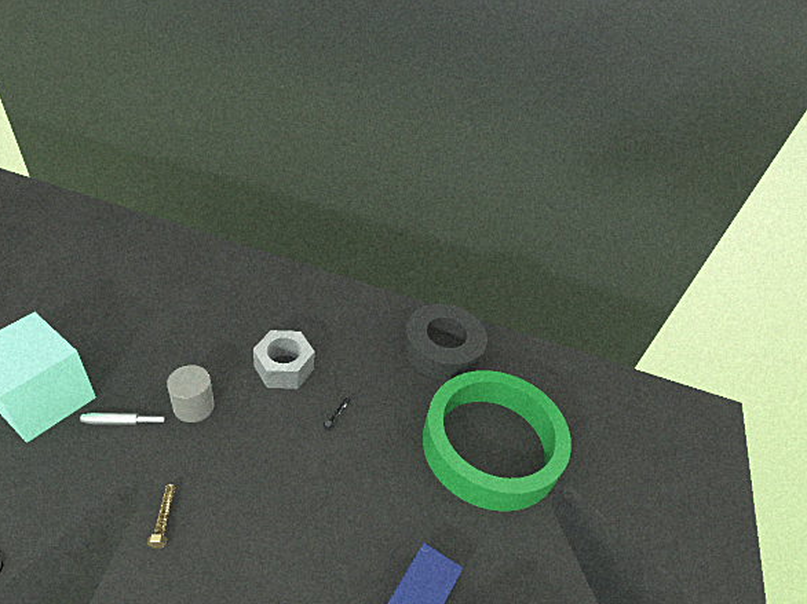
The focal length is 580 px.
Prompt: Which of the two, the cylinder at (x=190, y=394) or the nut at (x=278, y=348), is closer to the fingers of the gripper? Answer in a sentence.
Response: The cylinder is nearer.

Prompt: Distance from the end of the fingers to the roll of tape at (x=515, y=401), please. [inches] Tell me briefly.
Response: 12.7 inches away.

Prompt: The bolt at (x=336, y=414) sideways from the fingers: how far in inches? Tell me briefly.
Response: 0.4 inches left to line up with the bolt at (x=336, y=414).

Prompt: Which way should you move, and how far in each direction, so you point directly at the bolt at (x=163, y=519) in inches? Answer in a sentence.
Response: I'd say 4.4 inches left and 5.6 inches down.

